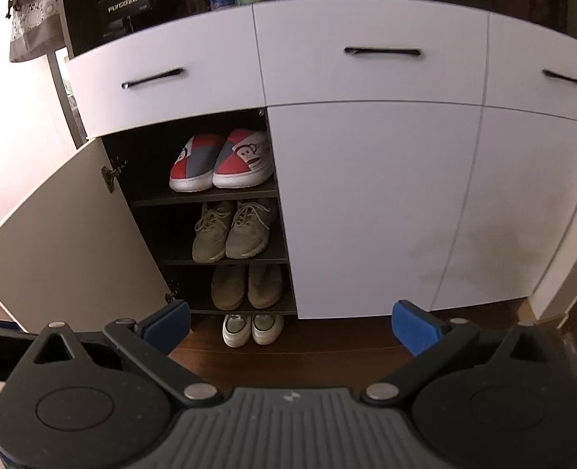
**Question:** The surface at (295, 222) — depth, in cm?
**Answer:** 67.9 centimetres

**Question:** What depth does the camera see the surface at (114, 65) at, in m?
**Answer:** 0.453 metres

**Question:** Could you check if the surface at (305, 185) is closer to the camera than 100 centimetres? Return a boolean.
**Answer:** True

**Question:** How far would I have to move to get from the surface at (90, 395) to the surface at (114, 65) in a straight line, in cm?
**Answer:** 61.1 centimetres

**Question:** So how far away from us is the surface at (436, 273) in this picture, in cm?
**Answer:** 74.8 centimetres

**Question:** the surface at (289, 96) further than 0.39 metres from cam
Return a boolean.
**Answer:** True

